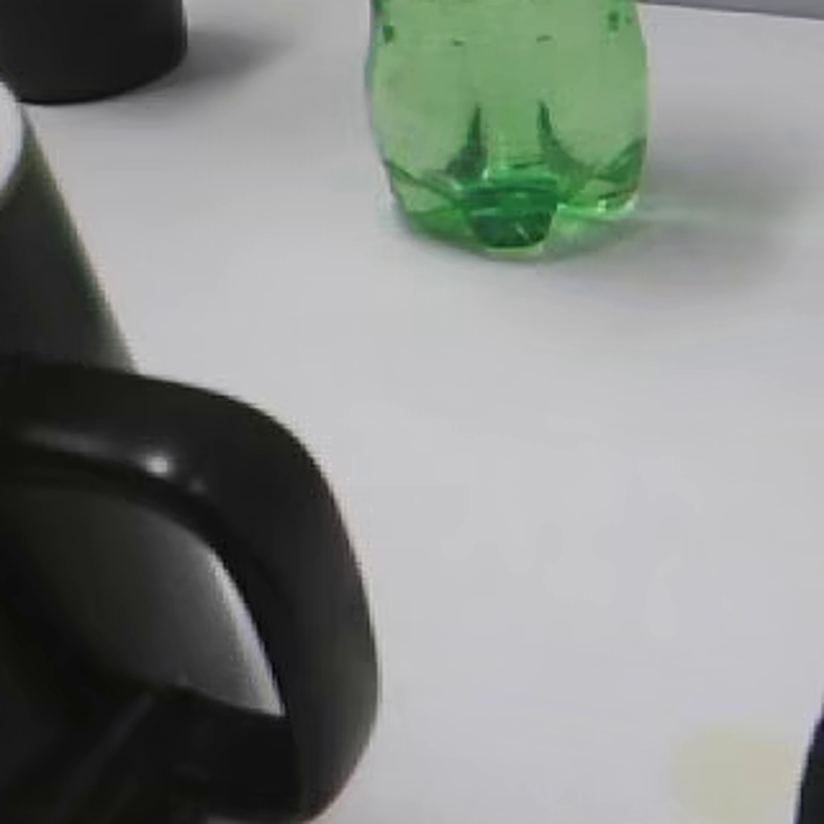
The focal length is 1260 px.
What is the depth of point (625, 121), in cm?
26.3
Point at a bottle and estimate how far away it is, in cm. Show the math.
Position in the image: (509, 73)
Opposite edges: (370, 107), (645, 107)
Apparent size = 645 - 370 = 275 px
Actual size ≈ 5.7 cm
Distance from the camera = focal length * actual size / apparent size = 1260 * 5.7 / 275 = 26.1 cm
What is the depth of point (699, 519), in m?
0.20
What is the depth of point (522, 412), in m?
0.23
